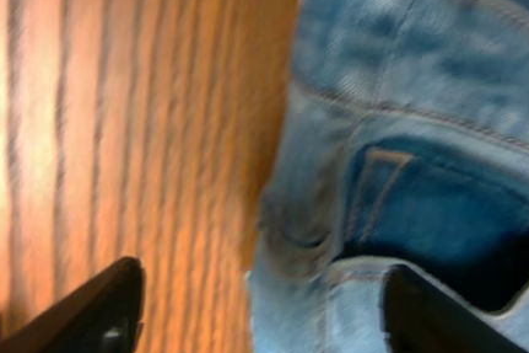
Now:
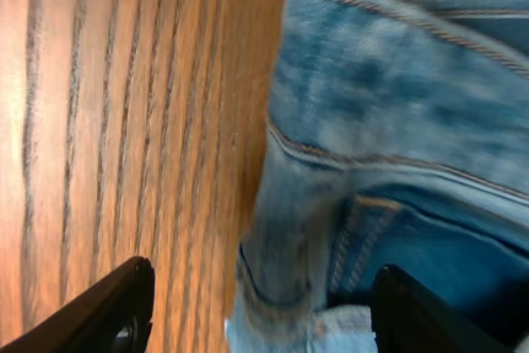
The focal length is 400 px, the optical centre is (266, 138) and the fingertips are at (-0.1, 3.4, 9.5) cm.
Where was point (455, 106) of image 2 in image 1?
[464, 59]
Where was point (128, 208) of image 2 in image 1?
[154, 168]
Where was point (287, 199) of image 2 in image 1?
[308, 145]
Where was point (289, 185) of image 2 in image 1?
[310, 131]
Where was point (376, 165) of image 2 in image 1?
[390, 113]
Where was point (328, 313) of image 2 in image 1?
[344, 262]
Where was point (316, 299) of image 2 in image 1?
[333, 247]
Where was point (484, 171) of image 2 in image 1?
[490, 122]
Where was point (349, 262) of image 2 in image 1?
[363, 215]
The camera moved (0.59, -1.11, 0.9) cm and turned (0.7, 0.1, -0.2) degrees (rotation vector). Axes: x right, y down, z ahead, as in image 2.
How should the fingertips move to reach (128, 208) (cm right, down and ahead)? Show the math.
Same point in image 1: (154, 168)
Lens distortion: small
Without the rotation = (154, 168) rotated by (-0.7, -0.1, 0.2) degrees = (153, 173)
Parallax in y = 173 − 208 = -35 px
Pixels from centre = 173 − 138 = 35 px
Depth = (focal length × move down − pixels from centre × move ahead) / parallax = (400 × (-1.11) − 35 × 0.9) / (-35) = (-444 − 31.5) / (-35) = -475.5 / (-35) = 13.6 cm
Right of the camera = (x − centre x) × depth / focal length = (128 − 266) × 13.6 / 400 = -4.7 cm
Down from the camera = (y − centre y) × depth / focal length = (208 − 138) × 13.6 / 400 = 2.4 cm
Offset = (right, down, depth) − fingertips = (-4.7, 2.4, 13.6) − (-0.1, 3.4, 9.5) = (-4.6, -1.0, 4.1) cm
Between the fingers? no
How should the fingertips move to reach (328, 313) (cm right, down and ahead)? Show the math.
Same point in image 1: (344, 262)
Lens distortion: small
Without the rotation = (344, 262) rotated by (-0.7, -0.1, 0.2) degrees = (343, 268)
Parallax in y = 268 − 313 = -45 px
Pixels from centre = 268 − 138 = 130 px
Depth = (focal length × move down − pixels from centre × move ahead) / parallax = (400 × (-1.11) − 130 × 0.9) / (-45) = (-444 − 117) / (-45) = -561 / (-45) = 12.5 cm
Right of the camera = (x − centre x) × depth / focal length = (328 − 266) × 12.5 / 400 = 1.9 cm
Down from the camera = (y − centre y) × depth / focal length = (313 − 138) × 12.5 / 400 = 5.5 cm
Offset = (right, down, depth) − fingertips = (1.9, 5.5, 12.5) − (-0.1, 3.4, 9.5) = (2.0, 2.1, 3.0) cm
Between the fingers? no
